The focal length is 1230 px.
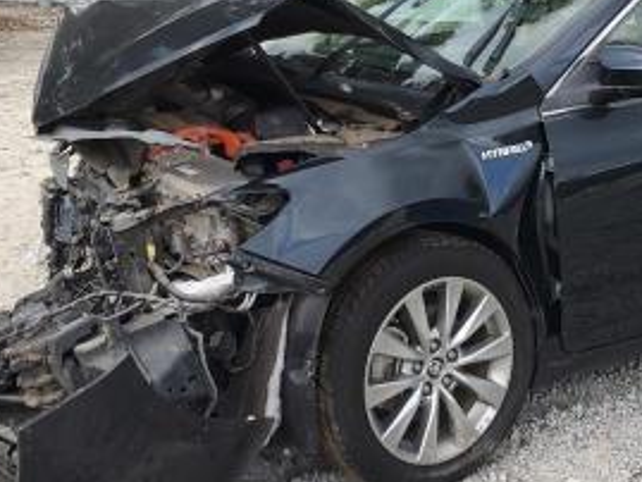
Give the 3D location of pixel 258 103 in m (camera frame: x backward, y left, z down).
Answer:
(-4.08, 0.20, -0.45)

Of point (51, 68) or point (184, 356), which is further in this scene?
point (51, 68)

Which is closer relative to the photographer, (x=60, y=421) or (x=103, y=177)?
(x=60, y=421)

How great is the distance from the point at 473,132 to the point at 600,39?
22.0 inches

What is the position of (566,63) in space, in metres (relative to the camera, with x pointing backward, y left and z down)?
(-3.75, -0.76, -0.55)

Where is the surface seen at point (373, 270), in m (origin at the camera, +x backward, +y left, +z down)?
(-3.40, -0.15, 0.08)

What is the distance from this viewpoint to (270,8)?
11.5 ft

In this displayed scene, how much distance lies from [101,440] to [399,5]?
2.26 m

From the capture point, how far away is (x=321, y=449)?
3455mm

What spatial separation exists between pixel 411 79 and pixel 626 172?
0.74 metres

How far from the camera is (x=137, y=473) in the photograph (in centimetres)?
297

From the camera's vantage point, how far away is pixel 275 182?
11.0ft

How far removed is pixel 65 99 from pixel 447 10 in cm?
134

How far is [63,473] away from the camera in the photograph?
2.87 metres

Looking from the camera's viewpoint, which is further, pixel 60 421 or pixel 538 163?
pixel 538 163

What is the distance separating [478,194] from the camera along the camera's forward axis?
3522 mm

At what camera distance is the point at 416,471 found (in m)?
3.55

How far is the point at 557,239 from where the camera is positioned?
3.67m

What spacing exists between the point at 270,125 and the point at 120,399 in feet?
4.37

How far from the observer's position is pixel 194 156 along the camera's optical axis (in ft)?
12.3

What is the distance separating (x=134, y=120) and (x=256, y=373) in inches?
42.0
